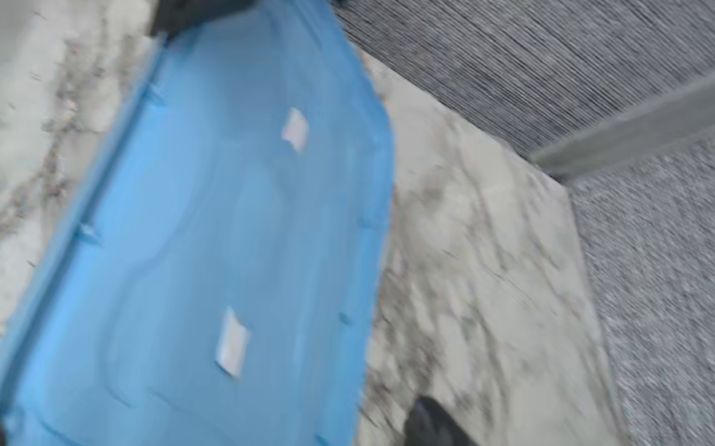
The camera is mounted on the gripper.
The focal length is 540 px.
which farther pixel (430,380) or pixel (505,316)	pixel (505,316)
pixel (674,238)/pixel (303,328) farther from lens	pixel (674,238)
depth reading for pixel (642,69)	71.9 centimeters
